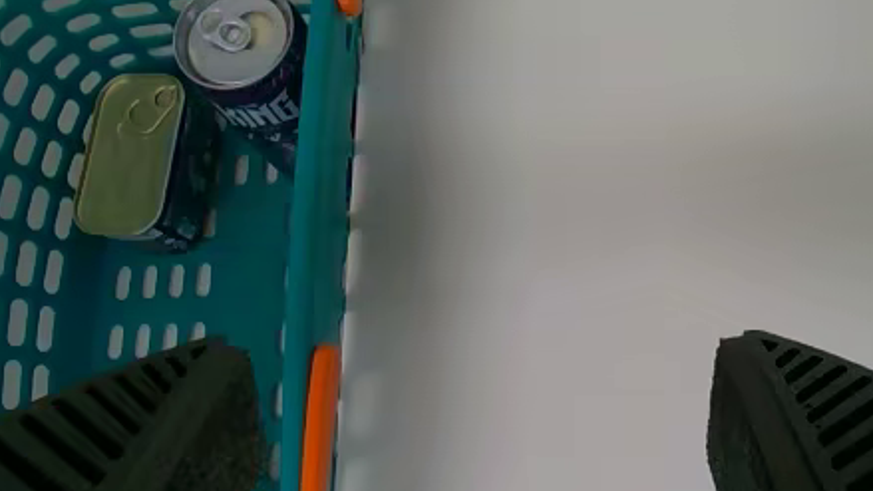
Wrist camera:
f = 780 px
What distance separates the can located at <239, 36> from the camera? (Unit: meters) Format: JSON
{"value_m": 0.336}
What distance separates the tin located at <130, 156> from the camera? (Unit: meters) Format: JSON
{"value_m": 0.446}
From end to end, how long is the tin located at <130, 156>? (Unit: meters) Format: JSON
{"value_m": 0.102}
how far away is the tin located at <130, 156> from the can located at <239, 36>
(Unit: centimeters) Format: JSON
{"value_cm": 15.6}
